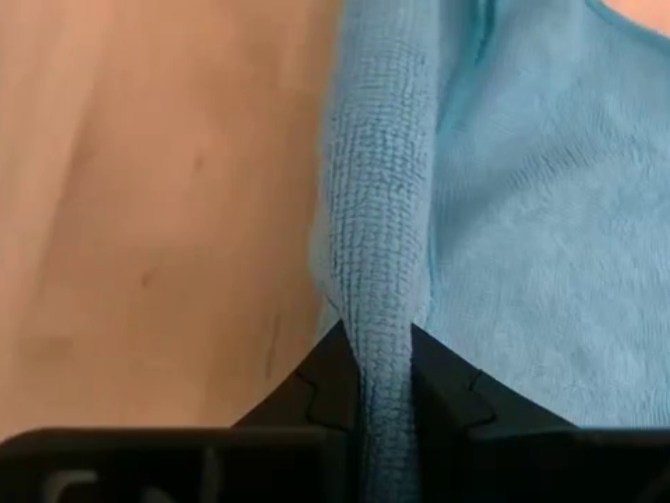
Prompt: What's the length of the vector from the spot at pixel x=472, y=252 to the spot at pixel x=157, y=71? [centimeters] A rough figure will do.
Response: 11

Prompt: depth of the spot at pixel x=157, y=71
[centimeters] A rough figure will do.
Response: 12

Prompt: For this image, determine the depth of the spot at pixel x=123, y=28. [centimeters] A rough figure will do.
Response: 12

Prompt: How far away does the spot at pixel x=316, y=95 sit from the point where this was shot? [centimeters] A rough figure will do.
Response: 14

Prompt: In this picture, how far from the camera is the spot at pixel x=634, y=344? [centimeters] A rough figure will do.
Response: 16

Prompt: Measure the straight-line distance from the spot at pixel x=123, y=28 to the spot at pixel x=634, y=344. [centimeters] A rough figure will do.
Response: 19

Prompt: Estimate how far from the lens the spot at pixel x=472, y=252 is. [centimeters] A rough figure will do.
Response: 14

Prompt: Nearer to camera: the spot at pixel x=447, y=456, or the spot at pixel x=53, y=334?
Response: spot at pixel x=447, y=456

